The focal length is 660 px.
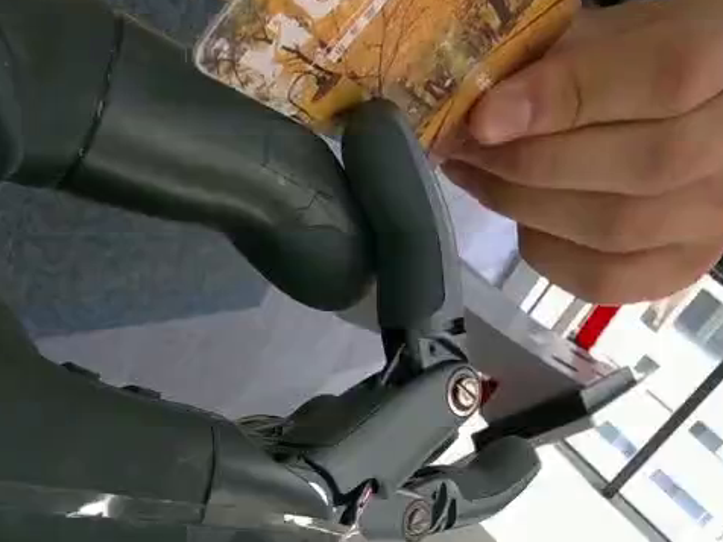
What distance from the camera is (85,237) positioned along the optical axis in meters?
1.56

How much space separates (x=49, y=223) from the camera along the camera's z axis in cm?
147.3

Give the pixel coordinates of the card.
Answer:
[382, 8]

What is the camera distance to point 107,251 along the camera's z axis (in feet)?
5.38

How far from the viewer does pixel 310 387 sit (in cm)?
296.7
